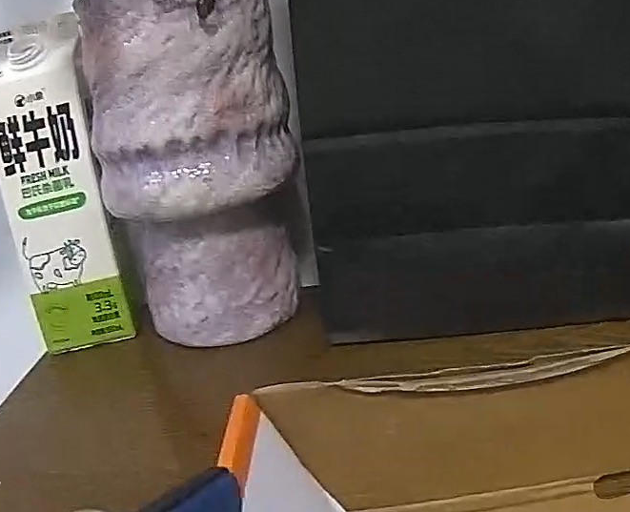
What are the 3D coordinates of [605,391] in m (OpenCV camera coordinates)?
(0.111, 0.052, 0.255)

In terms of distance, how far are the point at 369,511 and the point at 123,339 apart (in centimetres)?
28.1

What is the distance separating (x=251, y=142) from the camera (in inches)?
16.87

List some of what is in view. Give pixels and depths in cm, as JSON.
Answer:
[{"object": "black paper bag", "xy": [512, 60], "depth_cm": 37.8}, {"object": "milk carton", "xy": [55, 192], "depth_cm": 46.9}, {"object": "open cardboard box", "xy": [474, 421], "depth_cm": 26.3}]

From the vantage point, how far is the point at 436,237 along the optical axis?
1.366ft

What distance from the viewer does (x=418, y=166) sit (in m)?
0.406

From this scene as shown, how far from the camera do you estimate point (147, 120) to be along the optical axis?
406 millimetres

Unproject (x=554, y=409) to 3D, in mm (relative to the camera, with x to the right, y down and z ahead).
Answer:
(91, 59, 259)

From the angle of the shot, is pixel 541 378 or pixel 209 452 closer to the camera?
pixel 541 378

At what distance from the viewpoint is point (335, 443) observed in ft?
0.880

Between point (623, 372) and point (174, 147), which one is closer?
point (623, 372)

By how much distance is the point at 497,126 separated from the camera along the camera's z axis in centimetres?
39.2

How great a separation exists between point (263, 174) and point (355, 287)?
0.089 m

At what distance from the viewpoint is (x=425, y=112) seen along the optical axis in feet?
1.302

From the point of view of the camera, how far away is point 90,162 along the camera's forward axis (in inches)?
18.32

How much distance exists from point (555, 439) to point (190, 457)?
0.188 meters

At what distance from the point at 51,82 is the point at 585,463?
394mm
